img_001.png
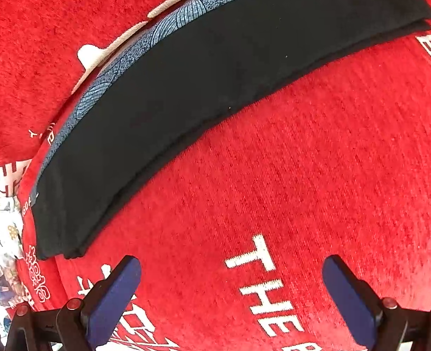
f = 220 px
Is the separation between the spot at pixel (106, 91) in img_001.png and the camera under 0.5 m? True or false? true
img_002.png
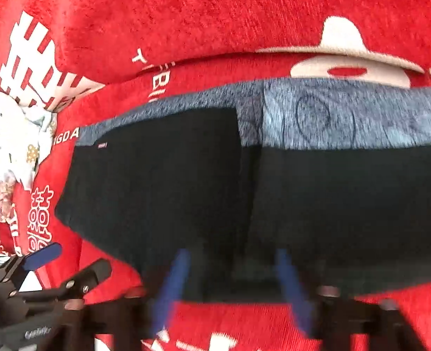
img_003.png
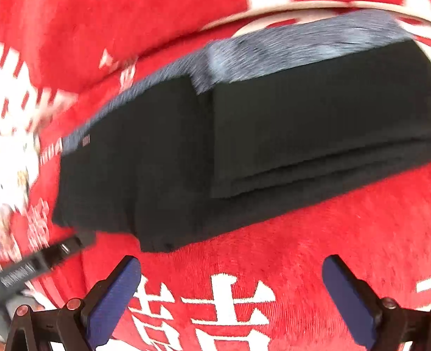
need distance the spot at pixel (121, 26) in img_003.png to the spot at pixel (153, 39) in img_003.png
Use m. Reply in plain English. Around 0.051 m, point to point.
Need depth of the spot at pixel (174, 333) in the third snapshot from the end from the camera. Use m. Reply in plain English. Its depth is about 0.196 m.
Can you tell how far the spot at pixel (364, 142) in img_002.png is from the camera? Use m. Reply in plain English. The spot at pixel (364, 142) in img_002.png sits about 0.122 m away.
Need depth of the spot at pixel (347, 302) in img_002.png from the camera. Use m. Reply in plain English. Looks like 0.063 m.
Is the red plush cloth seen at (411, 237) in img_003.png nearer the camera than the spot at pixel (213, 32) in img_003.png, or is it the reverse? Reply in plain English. the red plush cloth seen at (411, 237) in img_003.png
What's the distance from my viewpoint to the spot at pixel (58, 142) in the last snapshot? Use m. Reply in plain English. It's 0.398 m away.
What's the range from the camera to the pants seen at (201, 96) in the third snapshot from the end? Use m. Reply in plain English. I'd estimate 0.165 m.
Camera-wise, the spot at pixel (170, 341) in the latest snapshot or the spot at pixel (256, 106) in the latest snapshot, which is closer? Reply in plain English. The spot at pixel (256, 106) in the latest snapshot, I think.
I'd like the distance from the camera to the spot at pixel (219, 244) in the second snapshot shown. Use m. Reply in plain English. Depth: 0.163 m.
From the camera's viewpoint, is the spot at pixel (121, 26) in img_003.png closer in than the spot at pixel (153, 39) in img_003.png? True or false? true
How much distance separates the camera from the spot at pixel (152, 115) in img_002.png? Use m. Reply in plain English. Around 0.234 m.
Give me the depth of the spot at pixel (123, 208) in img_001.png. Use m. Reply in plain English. Its depth is about 0.209 m.
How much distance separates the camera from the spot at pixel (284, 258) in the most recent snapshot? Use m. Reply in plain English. It's 0.158 m away.
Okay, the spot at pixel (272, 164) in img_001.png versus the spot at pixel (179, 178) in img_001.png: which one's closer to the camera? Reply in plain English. The spot at pixel (272, 164) in img_001.png sits closer.
